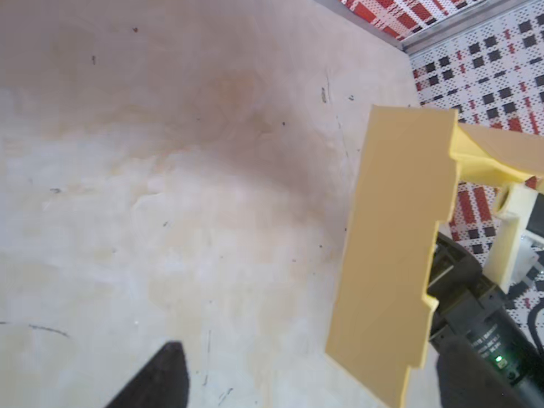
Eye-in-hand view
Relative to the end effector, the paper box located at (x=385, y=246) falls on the right.
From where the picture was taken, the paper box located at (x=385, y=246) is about 5.4 in away.
